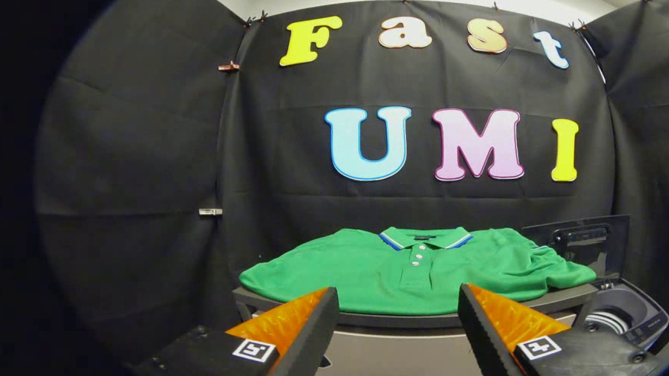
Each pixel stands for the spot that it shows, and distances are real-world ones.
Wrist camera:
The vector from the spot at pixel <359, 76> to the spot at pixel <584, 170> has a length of 1094 mm.
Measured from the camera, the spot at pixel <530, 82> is 738 mm away.
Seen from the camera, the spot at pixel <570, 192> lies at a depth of 699 mm.
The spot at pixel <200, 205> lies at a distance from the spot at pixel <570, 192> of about 1577 mm.
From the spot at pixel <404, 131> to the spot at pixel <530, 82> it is 639 mm.
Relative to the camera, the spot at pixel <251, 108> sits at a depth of 1040 mm.
